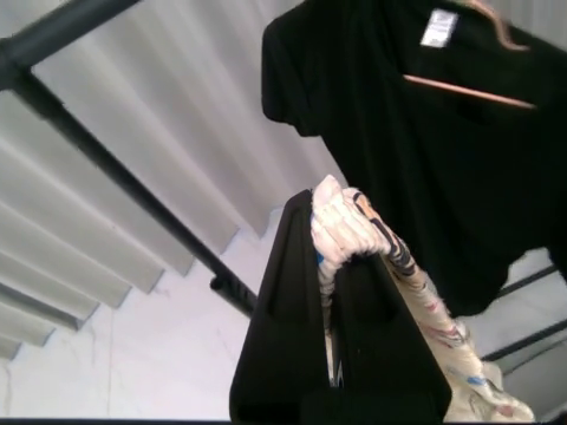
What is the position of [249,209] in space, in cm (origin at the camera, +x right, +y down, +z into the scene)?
(-13.0, -1.1, 150.7)

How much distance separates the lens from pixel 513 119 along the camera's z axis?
36.6cm

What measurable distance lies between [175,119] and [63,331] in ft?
3.675

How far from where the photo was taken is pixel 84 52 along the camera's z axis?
971 millimetres

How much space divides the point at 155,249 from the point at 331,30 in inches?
48.95

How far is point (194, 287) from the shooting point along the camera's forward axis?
154.3 centimetres

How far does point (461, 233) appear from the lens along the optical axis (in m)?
0.565

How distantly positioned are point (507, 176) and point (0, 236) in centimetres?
142.8

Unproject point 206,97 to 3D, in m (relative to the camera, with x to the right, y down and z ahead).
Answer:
(-0.233, -0.349, 1.165)

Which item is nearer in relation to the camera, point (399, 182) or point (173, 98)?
point (399, 182)

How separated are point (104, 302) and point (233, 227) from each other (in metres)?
0.631

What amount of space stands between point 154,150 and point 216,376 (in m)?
0.777

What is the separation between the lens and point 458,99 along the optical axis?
15.50 inches

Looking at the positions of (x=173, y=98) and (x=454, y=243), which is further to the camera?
(x=173, y=98)

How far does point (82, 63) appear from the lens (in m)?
0.987

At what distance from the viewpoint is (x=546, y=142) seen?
36.3 cm

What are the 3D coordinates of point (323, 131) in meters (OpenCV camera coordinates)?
(0.059, -0.120, 0.574)

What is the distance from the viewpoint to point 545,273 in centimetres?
109.2

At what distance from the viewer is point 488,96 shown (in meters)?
0.368

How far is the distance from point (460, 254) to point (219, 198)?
3.192 feet

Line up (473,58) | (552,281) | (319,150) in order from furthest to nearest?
(319,150), (552,281), (473,58)

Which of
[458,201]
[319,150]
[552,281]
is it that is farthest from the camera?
[319,150]

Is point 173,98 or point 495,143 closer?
point 495,143
